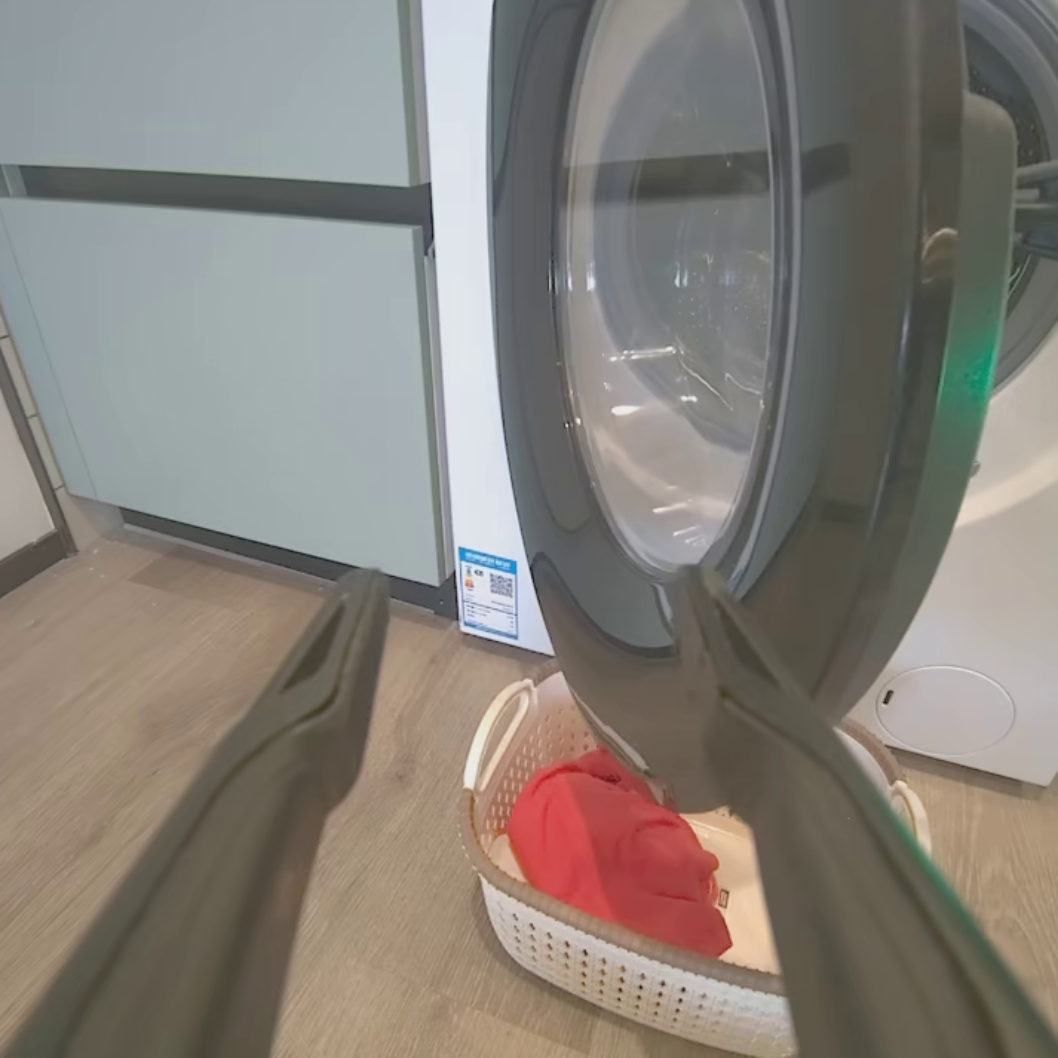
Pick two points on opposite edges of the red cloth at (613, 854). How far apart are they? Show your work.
True size ≈ 17.5 cm
Edge pixels: (529, 783), (724, 949)
Apparent size = √((724 − 529)² + (949 − 783)²) = 256 px
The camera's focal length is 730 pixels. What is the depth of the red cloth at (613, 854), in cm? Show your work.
Distance = focal length × true size / apparent size = 730 × 17.5 / 256 = 49.9 cm
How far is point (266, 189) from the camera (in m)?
0.641
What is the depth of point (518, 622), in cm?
80.3
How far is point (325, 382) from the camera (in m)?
0.731
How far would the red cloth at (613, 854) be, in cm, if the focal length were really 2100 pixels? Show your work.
Distance = focal length × true size / apparent size = 2100 × 17.5 / 256 = 143.6 cm
